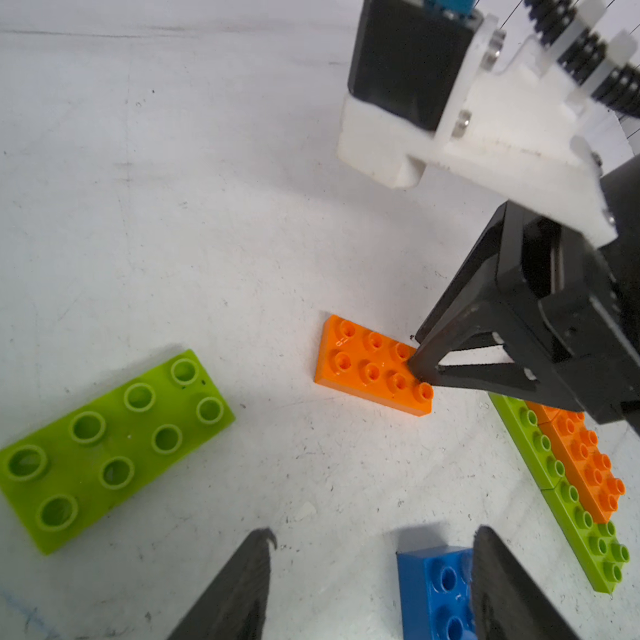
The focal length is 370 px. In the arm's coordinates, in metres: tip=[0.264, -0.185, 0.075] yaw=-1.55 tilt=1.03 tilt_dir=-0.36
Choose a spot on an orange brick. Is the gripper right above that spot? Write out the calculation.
Orange brick: pixel (362, 359)
Where the gripper would land: (268, 536)
Offset right in the picture ≈ 0.035 m
Offset up in the picture ≈ 0.071 m
Picture right, in the arm's axes = (cos(yaw), sin(yaw)) = (cos(-1.55), sin(-1.55)) = (0.021, -1.000)
Picture up, in the arm's axes = (-sin(yaw), cos(yaw)) = (1.000, 0.021)
Move = offset right × picture right + offset up × picture up = 0.035 × (0.021, -1.000) + 0.071 × (1.000, 0.021) = (0.072, -0.034) m
Goal = tip + move = (0.264, -0.185) + (0.072, -0.034) = (0.336, -0.219) m
Distance to move = √(0.072² + (-0.034)²) = 0.080 m
Lined up (within 0.02 m)? 0.080 ≥ 0.02, so no
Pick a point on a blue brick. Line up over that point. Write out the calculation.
Blue brick: pixel (433, 570)
Where the gripper would land: (268, 536)
Offset right in the picture ≈ 0.064 m
Offset up in the picture ≈ -0.011 m
Picture right, in the arm's axes = (cos(yaw), sin(yaw)) = (cos(-1.55), sin(-1.55)) = (0.021, -1.000)
Picture up, in the arm's axes = (-sin(yaw), cos(yaw)) = (1.000, 0.021)
Move = offset right × picture right + offset up × picture up = 0.064 × (0.021, -1.000) + (-0.011) × (1.000, 0.021) = (-0.010, -0.064) m
Goal = tip + move = (0.264, -0.185) + (-0.010, -0.064) = (0.254, -0.249) m
Distance to move = √((-0.010)² + (-0.064)²) = 0.065 m
Already lined up (within 0.02 m)? 0.065 ≥ 0.02, so no
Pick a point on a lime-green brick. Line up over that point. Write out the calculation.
Lime-green brick: pixel (69, 472)
Where the gripper would land: (268, 536)
Offset right in the picture ≈ -0.067 m
Offset up in the picture ≈ 0.017 m
Picture right, in the arm's axes = (cos(yaw), sin(yaw)) = (cos(-1.55), sin(-1.55)) = (0.021, -1.000)
Picture up, in the arm's axes = (-sin(yaw), cos(yaw)) = (1.000, 0.021)
Move = offset right × picture right + offset up × picture up = -0.067 × (0.021, -1.000) + 0.017 × (1.000, 0.021) = (0.016, 0.067) m
Goal = tip + move = (0.264, -0.185) + (0.016, 0.067) = (0.280, -0.118) m
Distance to move = √(0.016² + 0.067²) = 0.069 m
Already lined up (within 0.02 m)? 0.069 ≥ 0.02, so no
